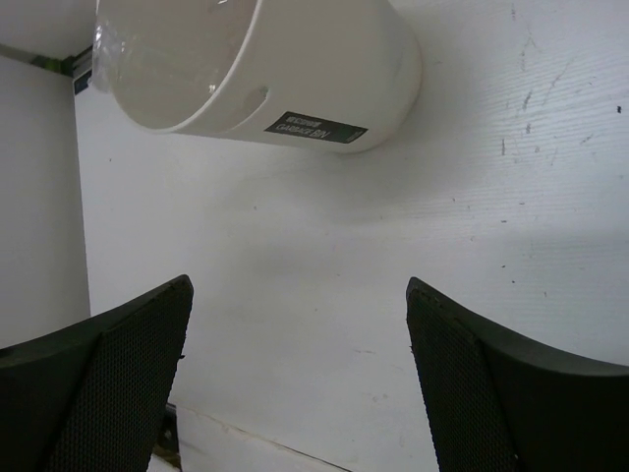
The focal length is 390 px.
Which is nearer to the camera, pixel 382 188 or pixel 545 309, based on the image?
pixel 545 309

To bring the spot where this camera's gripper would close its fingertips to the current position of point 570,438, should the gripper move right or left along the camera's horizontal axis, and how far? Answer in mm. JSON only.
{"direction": "right", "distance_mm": 45}

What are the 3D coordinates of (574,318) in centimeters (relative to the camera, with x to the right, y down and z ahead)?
(22.4, 6.6, 32.9)

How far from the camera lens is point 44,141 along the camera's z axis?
0.907 metres

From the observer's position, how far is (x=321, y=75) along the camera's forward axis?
0.275m

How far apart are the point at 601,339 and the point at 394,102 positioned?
27.8 centimetres

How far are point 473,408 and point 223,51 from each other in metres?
0.388

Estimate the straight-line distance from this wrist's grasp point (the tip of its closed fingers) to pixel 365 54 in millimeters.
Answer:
232

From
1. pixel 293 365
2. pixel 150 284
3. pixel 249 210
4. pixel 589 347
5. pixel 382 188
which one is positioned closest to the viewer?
pixel 589 347

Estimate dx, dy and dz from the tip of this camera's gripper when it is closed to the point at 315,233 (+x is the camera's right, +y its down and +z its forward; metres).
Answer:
(0.008, -0.027, 0.342)

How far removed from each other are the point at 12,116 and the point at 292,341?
33.06 inches

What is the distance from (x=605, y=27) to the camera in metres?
0.308

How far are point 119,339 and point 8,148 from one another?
101.4 centimetres

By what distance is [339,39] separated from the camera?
0.273 metres

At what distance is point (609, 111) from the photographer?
0.309 m

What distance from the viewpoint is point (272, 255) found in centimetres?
53.9

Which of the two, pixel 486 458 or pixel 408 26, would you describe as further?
pixel 408 26

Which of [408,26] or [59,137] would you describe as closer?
[408,26]

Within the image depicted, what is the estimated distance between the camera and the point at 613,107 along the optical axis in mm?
307

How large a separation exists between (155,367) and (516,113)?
1.195 ft

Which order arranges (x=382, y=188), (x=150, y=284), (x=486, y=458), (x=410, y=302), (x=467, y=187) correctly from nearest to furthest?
(x=486, y=458) < (x=410, y=302) < (x=467, y=187) < (x=382, y=188) < (x=150, y=284)

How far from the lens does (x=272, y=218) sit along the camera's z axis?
1.755 feet

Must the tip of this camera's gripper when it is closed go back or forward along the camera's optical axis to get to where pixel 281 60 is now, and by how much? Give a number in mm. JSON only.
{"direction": "forward", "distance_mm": 88}

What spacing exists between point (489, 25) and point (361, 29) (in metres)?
0.151

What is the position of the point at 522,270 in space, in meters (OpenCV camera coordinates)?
(0.191, 0.027, 0.353)

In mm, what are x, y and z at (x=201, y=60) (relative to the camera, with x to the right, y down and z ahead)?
(-107, -172, 363)

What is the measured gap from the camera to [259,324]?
0.563m
